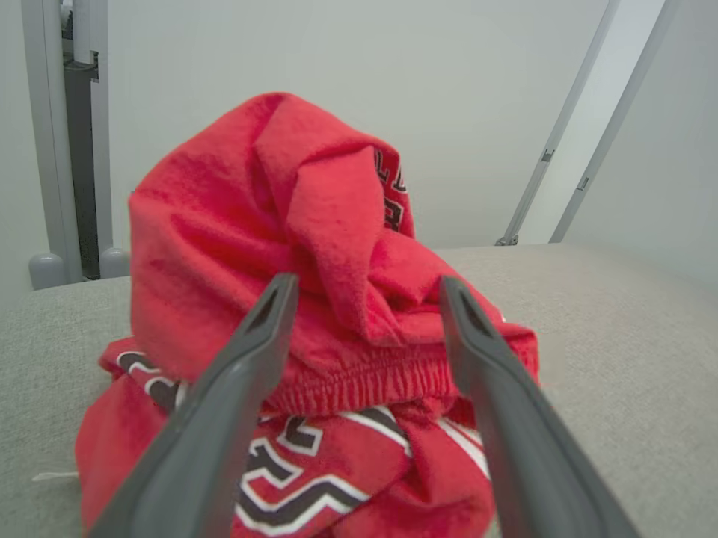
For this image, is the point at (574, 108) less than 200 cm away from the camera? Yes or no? Yes
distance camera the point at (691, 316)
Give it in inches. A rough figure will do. 18 in
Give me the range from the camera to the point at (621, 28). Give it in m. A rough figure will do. 0.83 m
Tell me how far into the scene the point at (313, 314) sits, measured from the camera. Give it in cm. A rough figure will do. 12 cm
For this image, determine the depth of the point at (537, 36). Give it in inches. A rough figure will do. 31 in
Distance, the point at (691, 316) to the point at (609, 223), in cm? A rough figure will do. 50 cm
